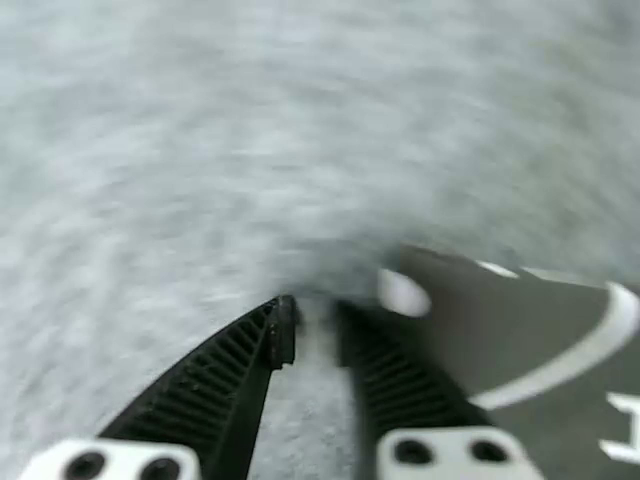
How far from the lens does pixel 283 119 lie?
0.12 metres

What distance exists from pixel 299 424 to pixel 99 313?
7.0 centimetres

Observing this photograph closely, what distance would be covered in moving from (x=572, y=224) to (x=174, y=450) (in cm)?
12.0

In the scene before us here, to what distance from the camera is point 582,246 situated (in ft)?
0.44

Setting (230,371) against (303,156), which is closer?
(230,371)

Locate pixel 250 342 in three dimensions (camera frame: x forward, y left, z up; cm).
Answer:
(10.8, 1.4, -2.6)

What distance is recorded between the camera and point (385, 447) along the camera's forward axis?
74 millimetres

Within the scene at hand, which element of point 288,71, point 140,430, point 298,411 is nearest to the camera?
point 140,430

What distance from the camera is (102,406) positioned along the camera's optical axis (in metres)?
0.14

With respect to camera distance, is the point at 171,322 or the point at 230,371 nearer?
the point at 230,371

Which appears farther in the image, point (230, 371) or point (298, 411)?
point (298, 411)

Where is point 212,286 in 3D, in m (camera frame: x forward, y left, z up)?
(0.135, 0.028, -0.015)

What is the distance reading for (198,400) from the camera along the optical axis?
3.53 inches

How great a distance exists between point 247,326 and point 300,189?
4.1 centimetres

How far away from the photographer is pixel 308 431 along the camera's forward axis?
14.4 cm

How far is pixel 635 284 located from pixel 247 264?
11.6 cm

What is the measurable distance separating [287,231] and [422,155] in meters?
0.04

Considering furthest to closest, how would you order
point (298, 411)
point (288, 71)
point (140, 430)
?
1. point (298, 411)
2. point (288, 71)
3. point (140, 430)

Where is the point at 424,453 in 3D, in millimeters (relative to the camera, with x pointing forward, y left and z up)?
(76, -19, -36)

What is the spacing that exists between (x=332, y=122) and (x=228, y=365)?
0.07 meters

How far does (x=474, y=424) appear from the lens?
0.274 ft

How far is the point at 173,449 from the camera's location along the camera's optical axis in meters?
0.07

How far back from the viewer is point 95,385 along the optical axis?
0.14 metres
